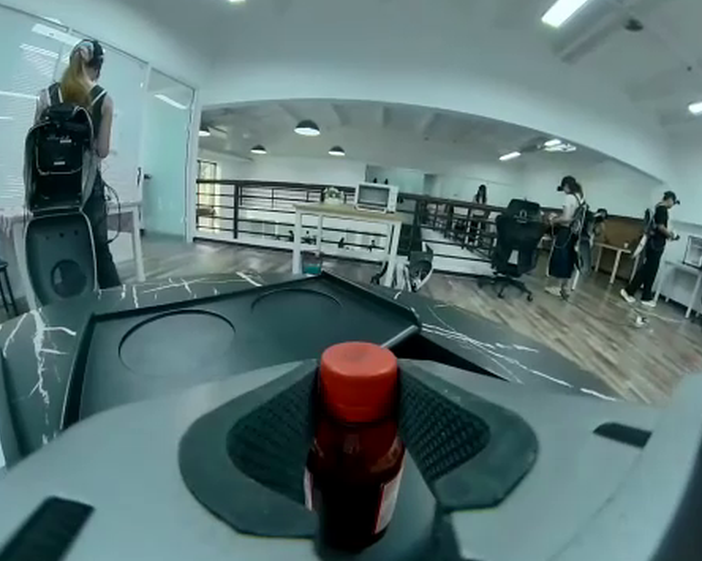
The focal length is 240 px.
Between the spot at <280, 81> and the box @ <220, 337>, what's the distance, in cm? No need to be exact. Number only. 361
Depth-wise, which is further back, the box @ <220, 337> or the spot at <244, 147>? spot at <244, 147>
Could you estimate how far the spot at <437, 32> is from the camera, in cm? No need to be exact. Number only. 199
Is the spot at <558, 383> nearer to the camera than the spot at <506, 90>, or the other way round? spot at <558, 383>
depth from camera for the spot at <389, 67>
In cm, please. No need to be exact. Number only. 226
Please report the distance between the lens and the spot at <326, 38>. In cm, please. No need to be exact. Number only. 217
How far is it from the spot at <558, 383> over to the spot at <244, 147>, in cm? No need to be exact. Number only. 544
